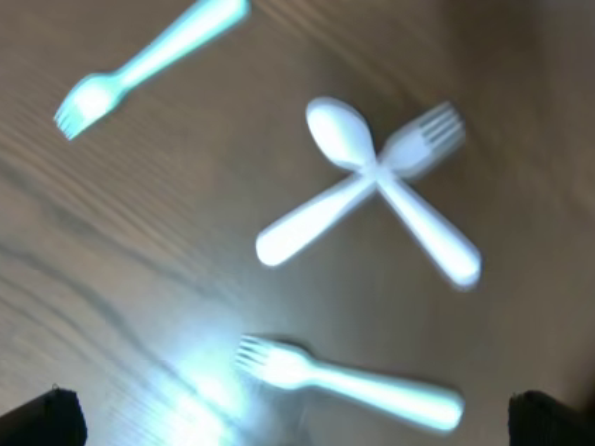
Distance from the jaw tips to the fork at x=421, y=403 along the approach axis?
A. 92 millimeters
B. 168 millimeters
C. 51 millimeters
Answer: B
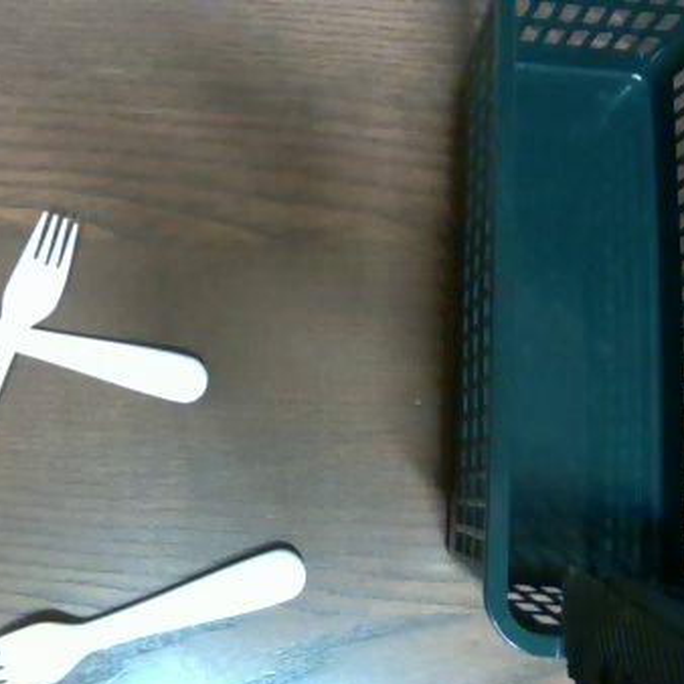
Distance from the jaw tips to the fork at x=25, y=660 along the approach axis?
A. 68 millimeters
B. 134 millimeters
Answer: B
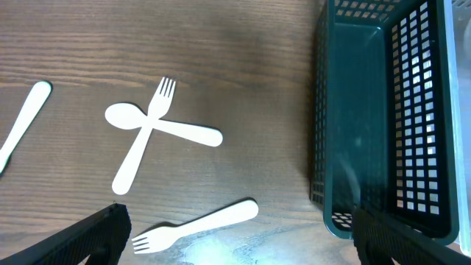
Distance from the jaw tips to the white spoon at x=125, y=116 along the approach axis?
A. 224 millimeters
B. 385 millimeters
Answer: A
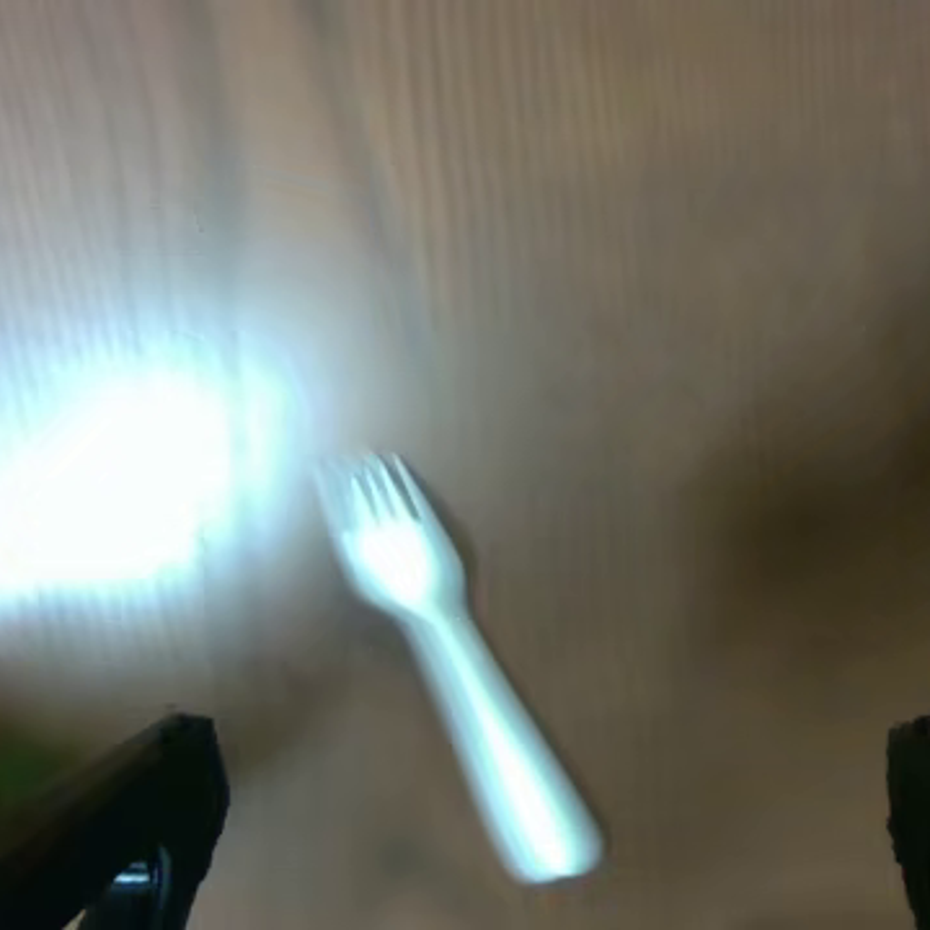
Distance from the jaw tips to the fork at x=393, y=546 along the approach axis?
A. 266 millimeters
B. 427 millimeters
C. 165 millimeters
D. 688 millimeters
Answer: C
